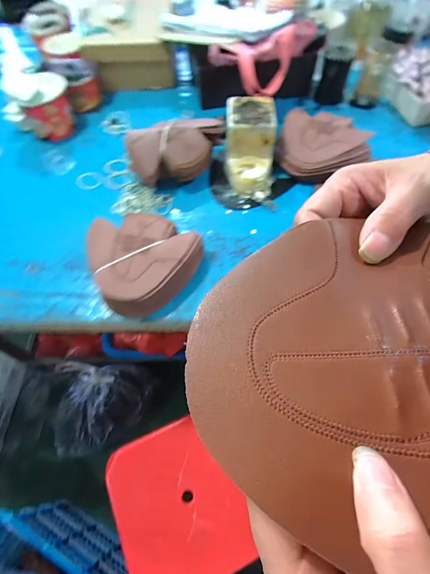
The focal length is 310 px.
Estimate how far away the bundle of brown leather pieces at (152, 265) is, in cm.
57.5
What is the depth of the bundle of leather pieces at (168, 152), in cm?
69.0
